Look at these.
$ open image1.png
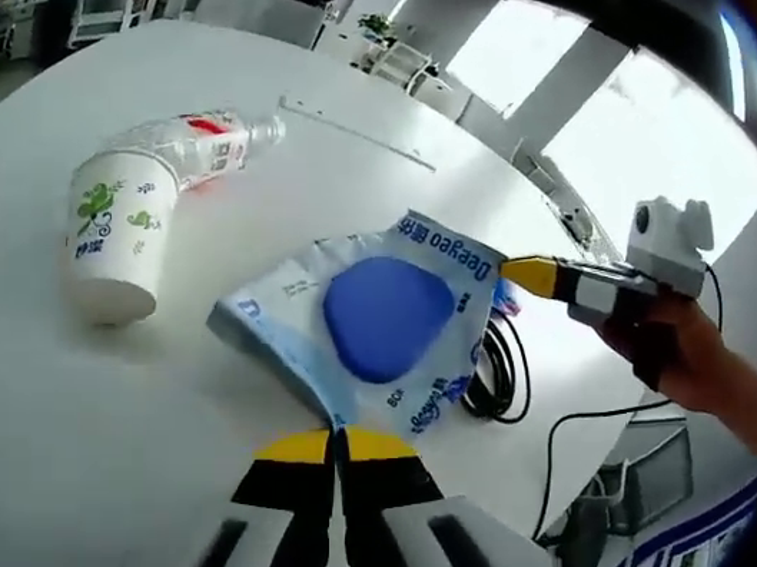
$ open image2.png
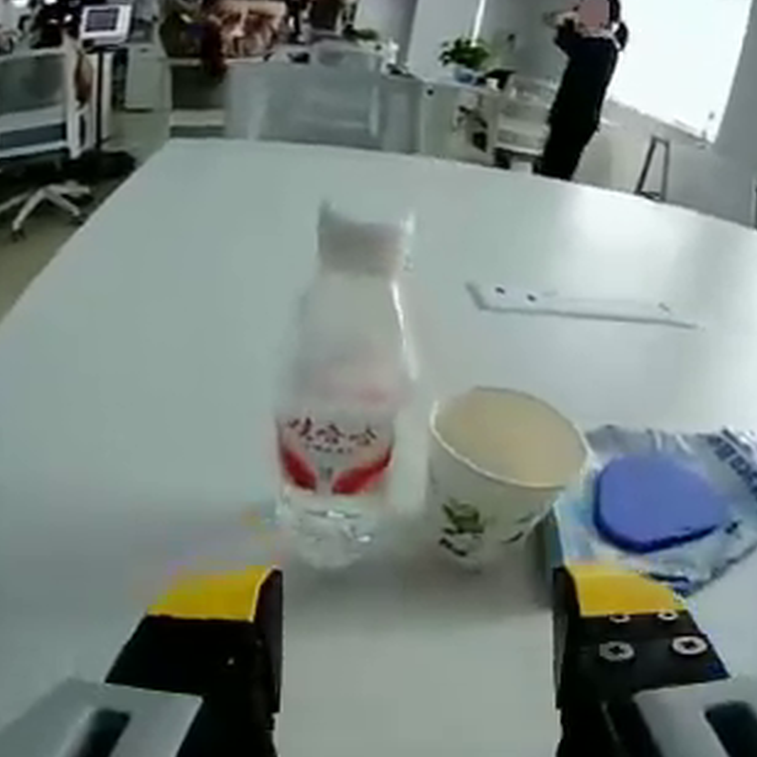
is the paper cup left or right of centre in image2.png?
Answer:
Right
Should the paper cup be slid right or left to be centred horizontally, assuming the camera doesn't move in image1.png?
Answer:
Right
